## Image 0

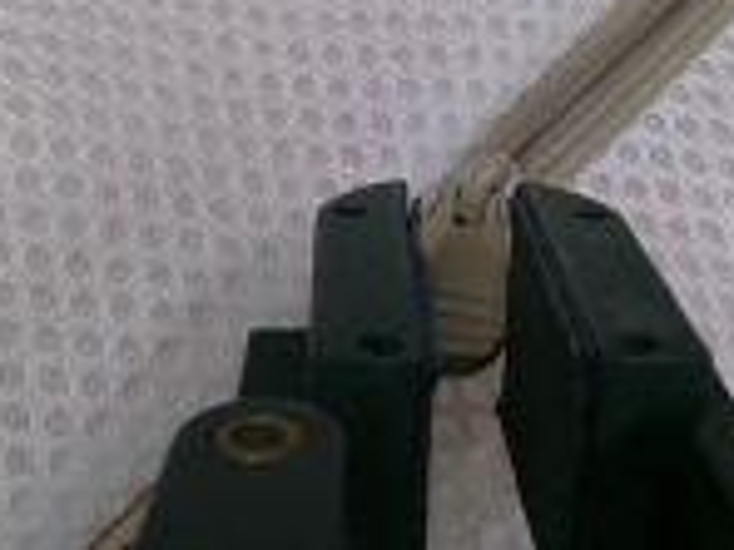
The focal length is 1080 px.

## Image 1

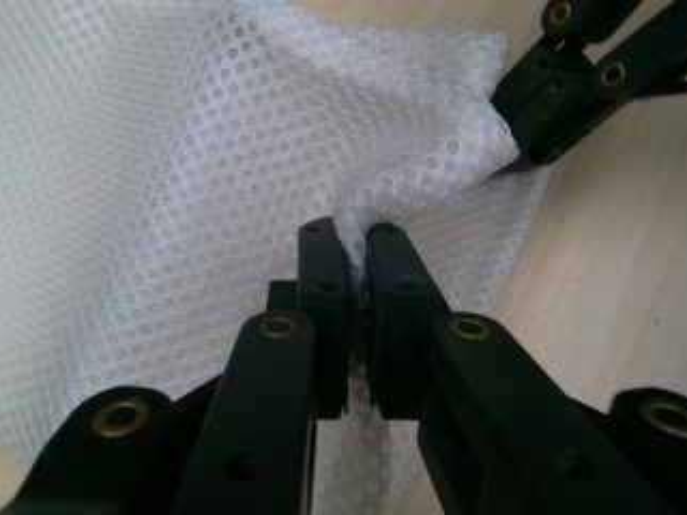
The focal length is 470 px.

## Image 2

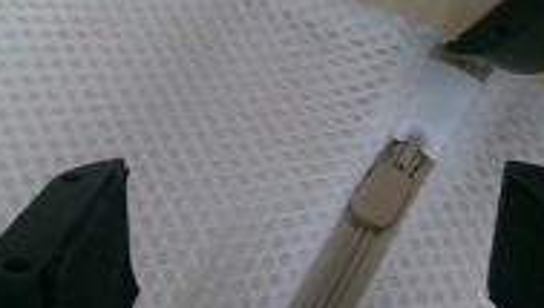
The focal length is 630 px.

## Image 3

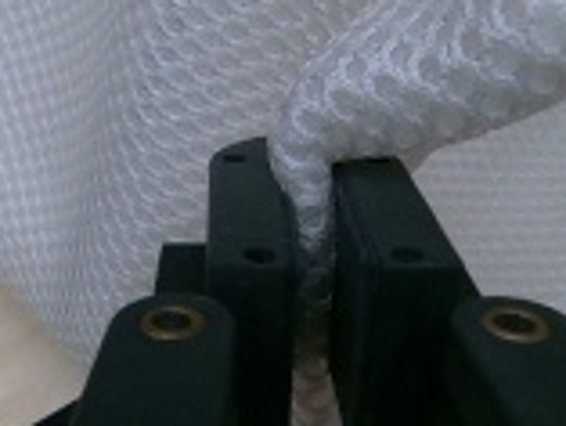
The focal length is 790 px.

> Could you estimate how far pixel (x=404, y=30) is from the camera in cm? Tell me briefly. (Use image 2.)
Pixel (x=404, y=30) sits 17.5cm from the camera.
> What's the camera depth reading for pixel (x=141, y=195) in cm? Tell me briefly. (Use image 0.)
In camera coordinates, pixel (x=141, y=195) has a depth of 13.3cm.
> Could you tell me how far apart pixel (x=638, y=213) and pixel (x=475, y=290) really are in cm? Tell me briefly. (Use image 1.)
The 3D distance between pixel (x=638, y=213) and pixel (x=475, y=290) comes to 6.2cm.
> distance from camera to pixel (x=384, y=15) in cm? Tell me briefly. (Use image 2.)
The picture puts pixel (x=384, y=15) at a depth of 17.7cm.
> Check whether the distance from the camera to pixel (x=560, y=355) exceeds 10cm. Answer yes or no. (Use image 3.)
no
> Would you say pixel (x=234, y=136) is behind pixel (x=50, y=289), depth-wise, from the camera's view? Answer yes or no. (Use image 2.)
yes
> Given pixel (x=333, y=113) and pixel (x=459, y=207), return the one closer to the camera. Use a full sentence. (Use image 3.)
Between pixel (x=333, y=113) and pixel (x=459, y=207), the lens is nearest to pixel (x=333, y=113).
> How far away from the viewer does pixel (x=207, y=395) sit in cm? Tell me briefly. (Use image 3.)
The scene depth at pixel (x=207, y=395) is 6.4cm.
